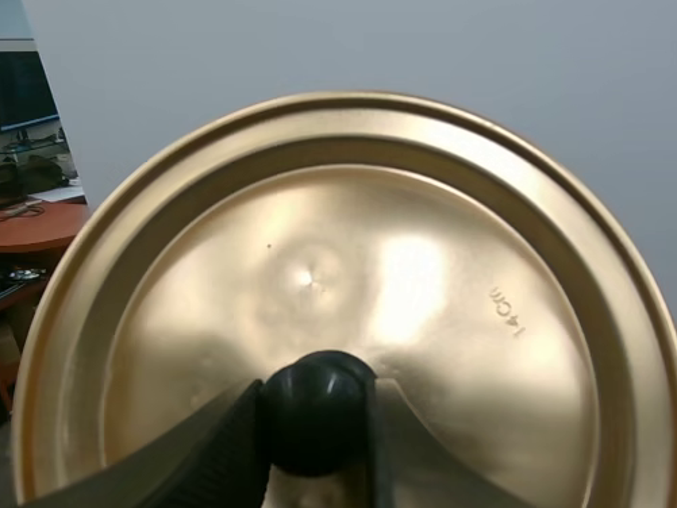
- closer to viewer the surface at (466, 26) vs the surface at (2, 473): The surface at (466, 26)
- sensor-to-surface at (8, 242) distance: 1.81 m
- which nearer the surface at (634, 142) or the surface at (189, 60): The surface at (634, 142)
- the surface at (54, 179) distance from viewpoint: 2.49 m
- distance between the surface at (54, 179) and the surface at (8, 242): 0.78 m
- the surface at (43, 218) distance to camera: 2.06 m
